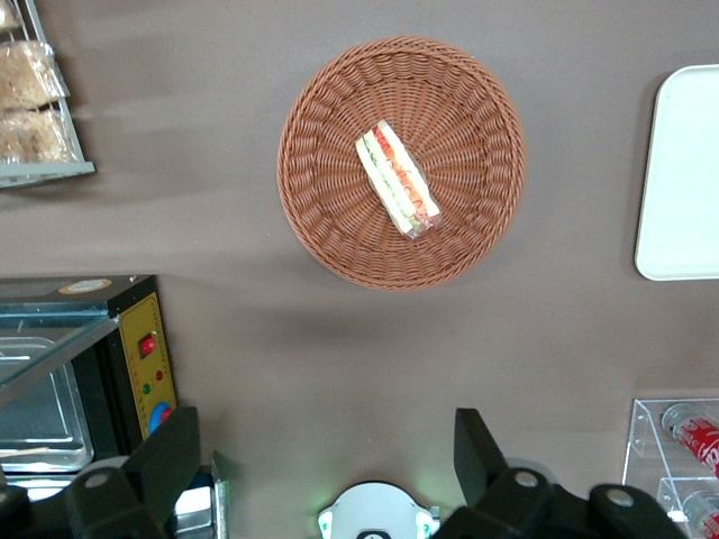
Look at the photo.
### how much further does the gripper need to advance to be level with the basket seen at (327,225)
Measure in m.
About 0.428 meters.

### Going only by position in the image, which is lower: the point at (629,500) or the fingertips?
The point at (629,500).

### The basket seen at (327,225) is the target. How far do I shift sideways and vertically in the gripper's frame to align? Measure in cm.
3.2 centimeters left, 4.9 centimeters up.

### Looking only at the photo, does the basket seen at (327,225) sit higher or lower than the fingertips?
Higher.

